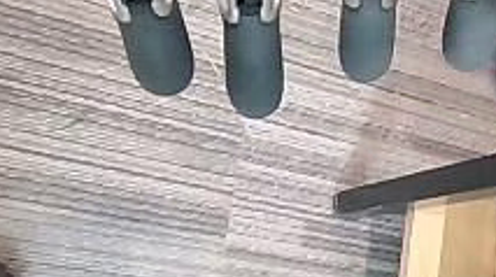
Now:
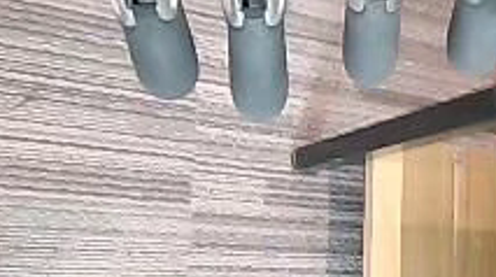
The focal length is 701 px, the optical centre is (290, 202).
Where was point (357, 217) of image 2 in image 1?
[394, 268]
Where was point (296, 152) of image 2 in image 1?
[338, 196]
